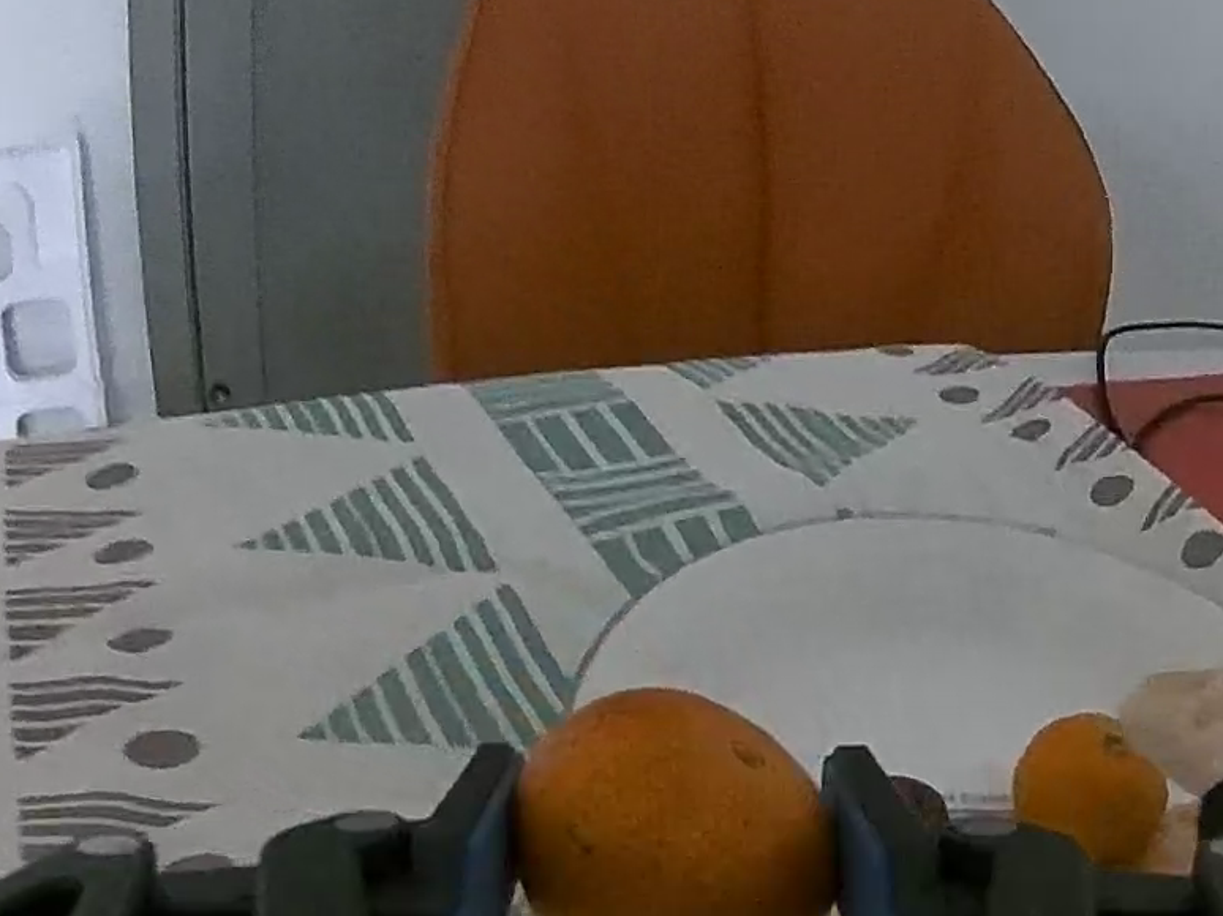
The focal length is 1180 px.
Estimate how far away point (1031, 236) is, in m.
0.773
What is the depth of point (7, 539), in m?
0.343
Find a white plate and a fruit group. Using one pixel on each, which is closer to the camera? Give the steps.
White plate: at (915, 640), depth ≈ 32.2 cm
Fruit group: at (678, 869), depth ≈ 12.1 cm
Depths: 12.1 < 32.2
Answer: fruit group
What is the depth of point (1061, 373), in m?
0.556
